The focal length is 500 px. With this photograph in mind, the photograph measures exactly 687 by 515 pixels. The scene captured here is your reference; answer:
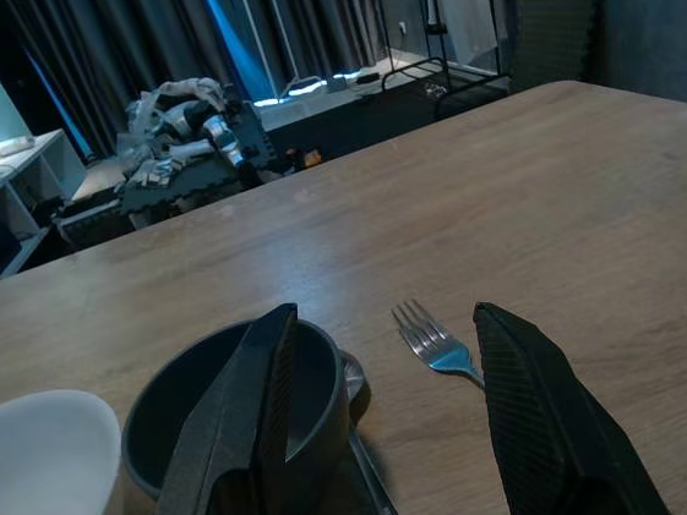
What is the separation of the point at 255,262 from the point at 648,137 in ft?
1.198

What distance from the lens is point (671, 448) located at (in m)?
0.199

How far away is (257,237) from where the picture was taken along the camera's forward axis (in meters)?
0.489

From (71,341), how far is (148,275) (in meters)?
0.094

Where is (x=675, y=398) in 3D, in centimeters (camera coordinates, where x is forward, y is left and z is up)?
(21.8, -14.3, -6.1)

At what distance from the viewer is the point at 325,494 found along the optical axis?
0.223 meters

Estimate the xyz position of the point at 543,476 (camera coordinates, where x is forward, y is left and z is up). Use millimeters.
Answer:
(73, -29, -32)

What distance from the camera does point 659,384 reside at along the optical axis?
8.89 inches

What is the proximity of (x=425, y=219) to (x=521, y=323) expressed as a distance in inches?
13.25

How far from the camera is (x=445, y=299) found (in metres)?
0.320

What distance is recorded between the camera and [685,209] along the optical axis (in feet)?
1.105

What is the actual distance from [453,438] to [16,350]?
0.390 meters

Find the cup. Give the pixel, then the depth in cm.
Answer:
[323, 438], 18.1 cm

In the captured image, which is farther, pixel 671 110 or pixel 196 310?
pixel 671 110

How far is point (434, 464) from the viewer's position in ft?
0.716

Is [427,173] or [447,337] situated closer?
[447,337]

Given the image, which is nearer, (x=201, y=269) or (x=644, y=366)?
(x=644, y=366)

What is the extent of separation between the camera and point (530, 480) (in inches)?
3.04
